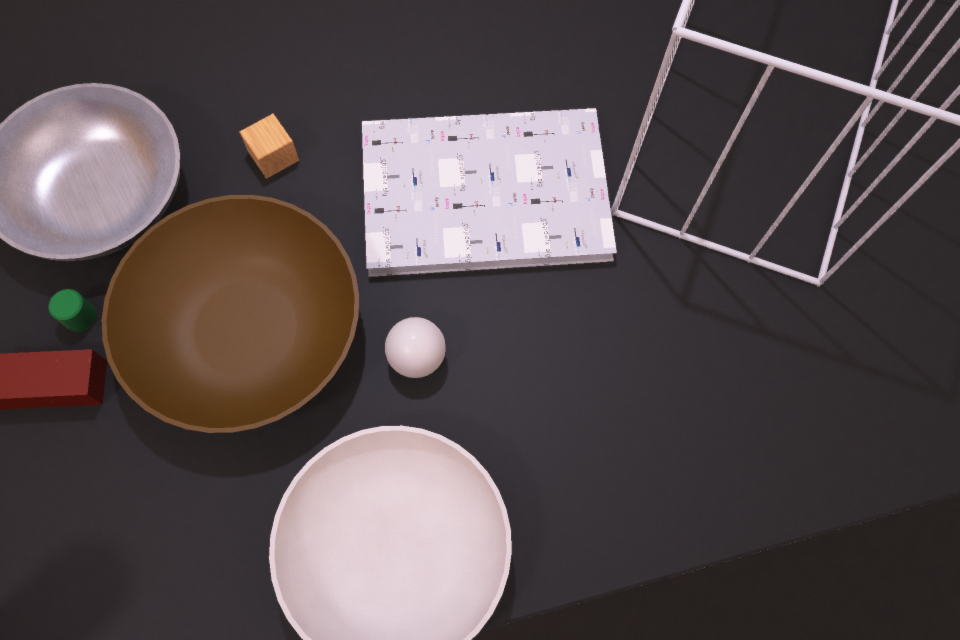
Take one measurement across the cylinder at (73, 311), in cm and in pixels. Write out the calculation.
Actual span ≈ 3.0 cm
Edge pixels: (55, 295), (90, 326)
Span in pixels = sqrt((90 - 55)^2 + (326 - 295)^2) = 47 px
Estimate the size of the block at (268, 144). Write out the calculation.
Actual span ≈ 3.7 cm
Edge pixels: (256, 122), (282, 168)
Span in pixels = sqrt((282 - 256)^2 + (168 - 122)^2) = 53 px
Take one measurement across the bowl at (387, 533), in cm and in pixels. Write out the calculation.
Actual span ≈ 14.1 cm
Edge pixels: (271, 533), (510, 533)
Span in pixels = 510 - 271 = 239 px
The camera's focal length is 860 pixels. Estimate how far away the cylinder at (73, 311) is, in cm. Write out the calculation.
Distance = focal length * actual span / span in pixels = 860 * 3.0 / 47 = 54.9 cm
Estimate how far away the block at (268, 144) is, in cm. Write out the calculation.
Distance = focal length * actual span / span in pixels = 860 * 3.7 / 53 = 60.0 cm
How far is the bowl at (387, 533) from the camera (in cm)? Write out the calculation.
Distance = focal length * actual span / span in pixels = 860 * 14.1 / 239 = 50.7 cm
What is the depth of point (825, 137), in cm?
64.9
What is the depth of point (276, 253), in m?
0.595
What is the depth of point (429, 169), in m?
0.618
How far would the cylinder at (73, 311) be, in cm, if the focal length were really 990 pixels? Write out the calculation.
Distance = focal length * actual span / span in pixels = 990 * 3.0 / 47 = 63.2 cm
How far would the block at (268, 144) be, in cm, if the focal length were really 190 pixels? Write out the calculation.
Distance = focal length * actual span / span in pixels = 190 * 3.7 / 53 = 13.3 cm
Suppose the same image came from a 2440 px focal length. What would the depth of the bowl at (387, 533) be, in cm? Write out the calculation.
Distance = focal length * actual span / span in pixels = 2440 * 14.1 / 239 = 143.9 cm
